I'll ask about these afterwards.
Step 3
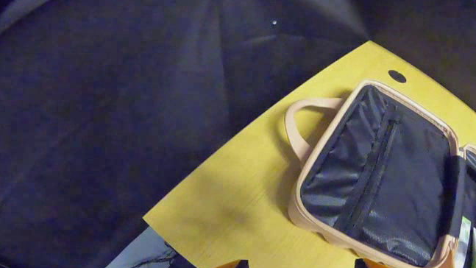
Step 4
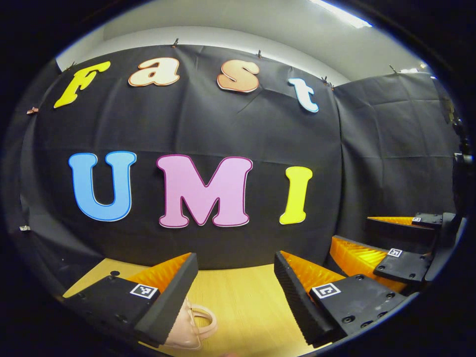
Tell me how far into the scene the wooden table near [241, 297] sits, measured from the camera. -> approximately 48.1 cm
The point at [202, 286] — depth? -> approximately 54.5 cm
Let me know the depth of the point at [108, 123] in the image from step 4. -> approximately 47.0 cm
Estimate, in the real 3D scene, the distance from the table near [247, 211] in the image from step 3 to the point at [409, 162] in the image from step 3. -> approximately 26.1 cm
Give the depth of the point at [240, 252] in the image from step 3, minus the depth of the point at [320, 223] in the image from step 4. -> -53.8 cm
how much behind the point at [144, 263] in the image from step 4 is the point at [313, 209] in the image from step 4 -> approximately 24.4 cm
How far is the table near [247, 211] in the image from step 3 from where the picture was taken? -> approximately 30.6 cm
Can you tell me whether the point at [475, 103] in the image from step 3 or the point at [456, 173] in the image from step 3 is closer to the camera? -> the point at [456, 173] in the image from step 3
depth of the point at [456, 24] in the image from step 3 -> approximately 31.3 cm
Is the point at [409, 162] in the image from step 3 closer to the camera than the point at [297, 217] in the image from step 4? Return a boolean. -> true
